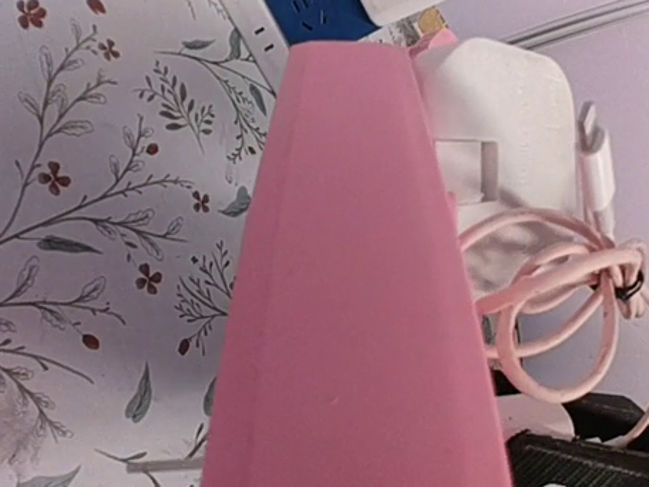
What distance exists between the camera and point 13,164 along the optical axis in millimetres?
166

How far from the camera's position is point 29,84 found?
17.4 centimetres

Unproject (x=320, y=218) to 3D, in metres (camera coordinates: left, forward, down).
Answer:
(0.001, 0.069, -0.004)

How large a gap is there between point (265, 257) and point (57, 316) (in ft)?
0.485

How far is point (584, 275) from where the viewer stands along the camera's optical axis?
11.0 cm

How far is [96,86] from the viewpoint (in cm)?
20.4

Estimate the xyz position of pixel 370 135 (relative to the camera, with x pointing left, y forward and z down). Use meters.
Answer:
(-0.008, 0.083, -0.019)

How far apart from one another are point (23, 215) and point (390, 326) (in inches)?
6.71

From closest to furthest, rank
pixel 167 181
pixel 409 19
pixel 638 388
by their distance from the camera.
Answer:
pixel 167 181 → pixel 409 19 → pixel 638 388

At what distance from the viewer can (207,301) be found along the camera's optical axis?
238mm

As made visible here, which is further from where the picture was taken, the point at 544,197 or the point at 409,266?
the point at 544,197

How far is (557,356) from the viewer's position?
2.308 feet

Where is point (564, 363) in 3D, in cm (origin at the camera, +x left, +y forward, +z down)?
(-38.1, 69.5, 19.6)

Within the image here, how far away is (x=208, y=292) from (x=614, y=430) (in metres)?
0.192

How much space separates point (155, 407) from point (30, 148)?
0.403 ft

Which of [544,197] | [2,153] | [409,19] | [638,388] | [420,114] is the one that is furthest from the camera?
[638,388]

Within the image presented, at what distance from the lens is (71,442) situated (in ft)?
0.535

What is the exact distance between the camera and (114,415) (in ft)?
0.597

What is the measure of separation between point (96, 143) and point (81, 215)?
0.115 ft

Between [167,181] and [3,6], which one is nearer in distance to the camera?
[3,6]

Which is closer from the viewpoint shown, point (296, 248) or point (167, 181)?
point (296, 248)

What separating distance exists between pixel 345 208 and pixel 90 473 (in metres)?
0.168

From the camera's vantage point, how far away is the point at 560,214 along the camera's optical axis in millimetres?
118
